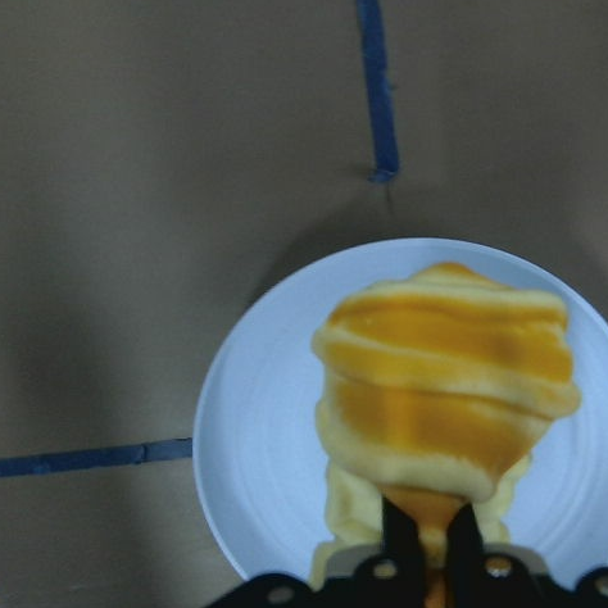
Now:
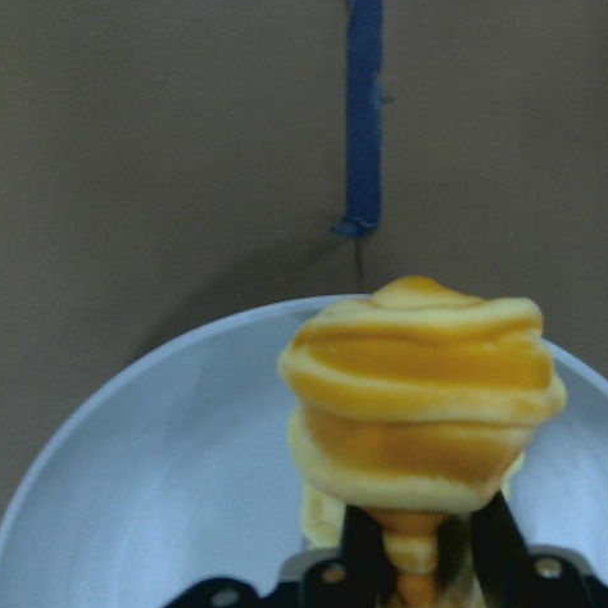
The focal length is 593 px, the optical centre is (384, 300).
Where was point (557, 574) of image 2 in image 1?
on the gripper
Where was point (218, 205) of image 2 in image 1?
[291, 173]
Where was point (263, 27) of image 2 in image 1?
[305, 49]
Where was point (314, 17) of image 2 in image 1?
[339, 38]
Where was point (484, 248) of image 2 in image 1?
[470, 178]
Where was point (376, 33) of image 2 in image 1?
[381, 44]
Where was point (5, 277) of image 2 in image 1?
[159, 238]
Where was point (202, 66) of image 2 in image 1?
[268, 80]
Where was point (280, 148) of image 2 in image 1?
[327, 129]
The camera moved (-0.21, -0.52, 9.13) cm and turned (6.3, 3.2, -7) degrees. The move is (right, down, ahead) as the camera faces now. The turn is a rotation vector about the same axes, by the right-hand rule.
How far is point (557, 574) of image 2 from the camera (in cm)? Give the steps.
In image 1: it moves with the camera, so can't triangulate
Depth by eye ~ 11.0 cm
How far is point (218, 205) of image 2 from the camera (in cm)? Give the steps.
In image 1: (291, 173)
Lens distortion: small
With the camera's turn undone = (291, 173) rotated by (-6.3, -3.2, 7) degrees = (271, 227)
Parallax in x = 271 - 218 = 53 px
Pixels from centre = 271 - 384 = -113 px
Depth = (focal length * move right - pixels from centre * move ahead) / parallax = (593 * (-0.21) - (-113) * 9.13) / 53 = (-124.53 - (-1031.69)) / 53 = 907.16 / 53 = 17.1 cm
